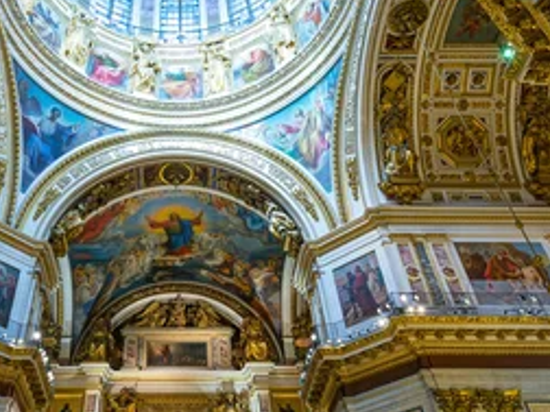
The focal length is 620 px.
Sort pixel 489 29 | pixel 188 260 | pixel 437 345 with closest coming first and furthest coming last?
pixel 437 345, pixel 489 29, pixel 188 260

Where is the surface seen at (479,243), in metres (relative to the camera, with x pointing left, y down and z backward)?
(-4.13, 0.68, -13.93)

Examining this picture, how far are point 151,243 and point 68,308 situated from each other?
320 cm

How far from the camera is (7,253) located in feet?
43.0

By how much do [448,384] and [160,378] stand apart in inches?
395

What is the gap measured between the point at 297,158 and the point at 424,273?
14.5 ft

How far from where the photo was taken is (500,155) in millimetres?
15093

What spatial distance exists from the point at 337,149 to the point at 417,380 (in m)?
5.60

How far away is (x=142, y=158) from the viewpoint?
15.8 m

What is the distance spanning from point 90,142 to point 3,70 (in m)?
2.95

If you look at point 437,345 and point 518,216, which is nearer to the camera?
point 437,345

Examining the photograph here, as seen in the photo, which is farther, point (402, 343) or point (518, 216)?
point (518, 216)

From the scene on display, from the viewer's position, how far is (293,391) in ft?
61.3

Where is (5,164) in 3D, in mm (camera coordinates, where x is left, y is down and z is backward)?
(6309, -951, -13834)

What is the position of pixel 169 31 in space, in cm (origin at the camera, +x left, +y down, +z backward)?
(347, -573, -1964)

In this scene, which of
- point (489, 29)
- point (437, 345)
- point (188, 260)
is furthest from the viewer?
point (188, 260)

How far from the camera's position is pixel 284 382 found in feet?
61.4

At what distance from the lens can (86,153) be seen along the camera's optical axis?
51.1 ft

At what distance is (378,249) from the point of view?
1362 centimetres

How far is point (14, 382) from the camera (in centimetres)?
1150

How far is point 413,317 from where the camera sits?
38.5 ft

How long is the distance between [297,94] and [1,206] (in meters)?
7.86

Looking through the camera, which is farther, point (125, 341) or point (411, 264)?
point (125, 341)
